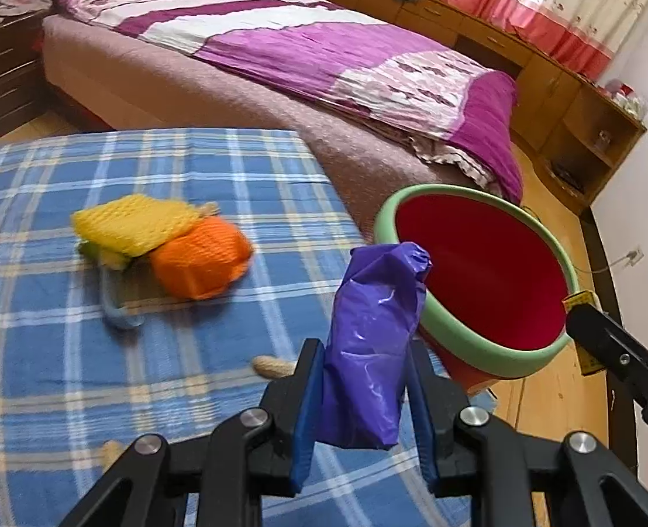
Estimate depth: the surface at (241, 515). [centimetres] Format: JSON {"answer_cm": 5.2}
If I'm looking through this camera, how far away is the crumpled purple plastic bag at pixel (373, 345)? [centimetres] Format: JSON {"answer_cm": 11.3}
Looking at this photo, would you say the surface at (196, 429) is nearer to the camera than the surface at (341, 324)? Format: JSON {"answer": false}
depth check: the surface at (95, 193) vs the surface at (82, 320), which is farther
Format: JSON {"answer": "surface at (95, 193)"}
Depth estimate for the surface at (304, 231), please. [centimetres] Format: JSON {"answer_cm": 33.6}
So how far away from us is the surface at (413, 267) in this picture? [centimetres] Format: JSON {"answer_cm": 12.2}
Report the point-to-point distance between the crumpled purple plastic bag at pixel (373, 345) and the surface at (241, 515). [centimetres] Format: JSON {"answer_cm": 7.2}
